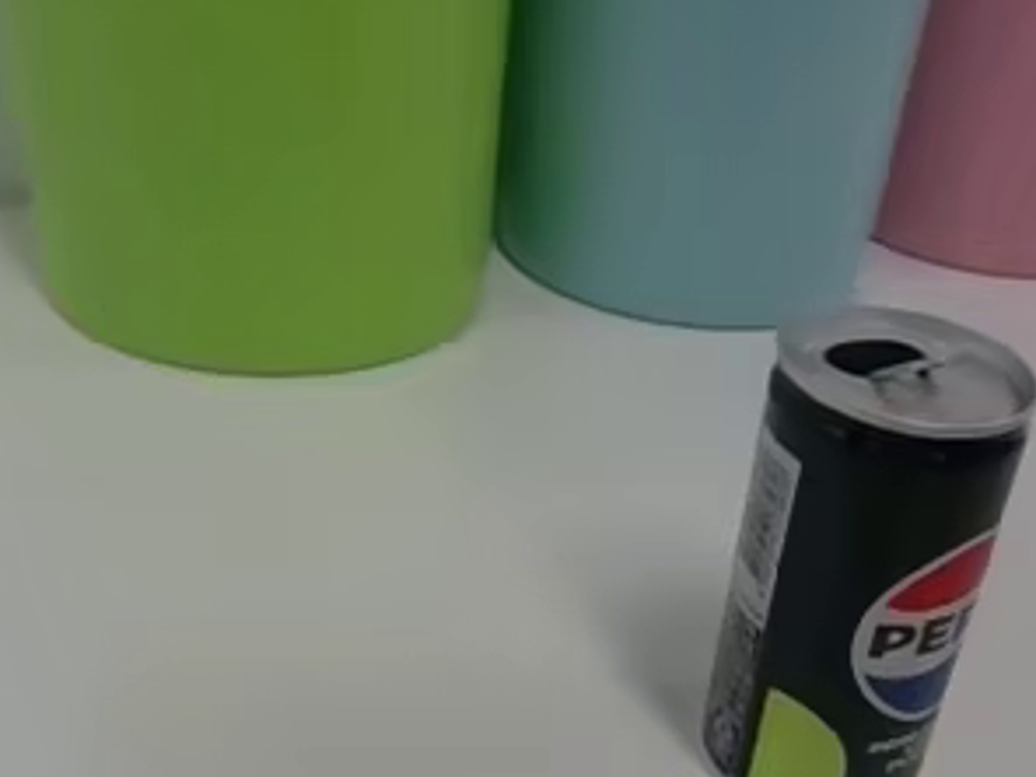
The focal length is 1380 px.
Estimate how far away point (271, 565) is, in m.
0.36
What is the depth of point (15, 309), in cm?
44.9
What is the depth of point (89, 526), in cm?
36.0
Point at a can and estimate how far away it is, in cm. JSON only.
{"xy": [876, 502], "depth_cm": 25.9}
